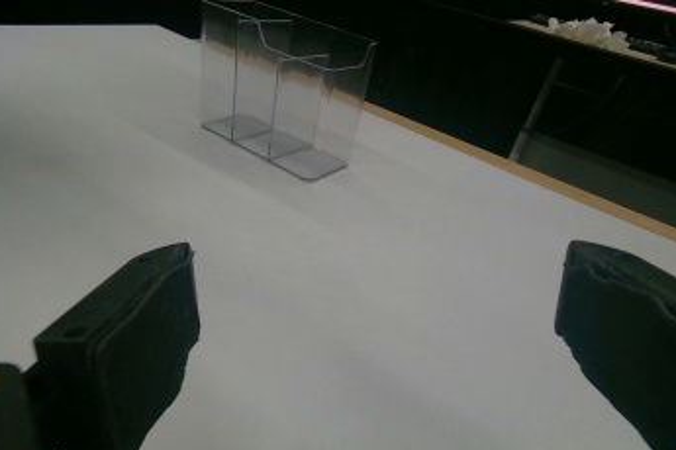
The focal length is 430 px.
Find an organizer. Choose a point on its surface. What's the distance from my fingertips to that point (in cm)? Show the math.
Where the fingertips would meet: pixel (373, 259), depth ≈ 11.2 cm
Organizer: pixel (287, 65), depth ≈ 29.4 cm
Forward = object depth - fingertip depth = 29.4 - 11.2 = 18.2 cm
Right of the fingertips ≈ -4.6 cm
Down from the fingertips ≈ -12.4 cm
Straight-line distance = sqrt(forward^2 + right^2 + down^2) = sqrt(18.2^2 + (-4.6)^2 + (-12.4)^2) = 22.5 cm
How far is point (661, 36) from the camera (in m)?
1.303
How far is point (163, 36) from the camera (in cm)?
59.1
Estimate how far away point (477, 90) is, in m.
1.616
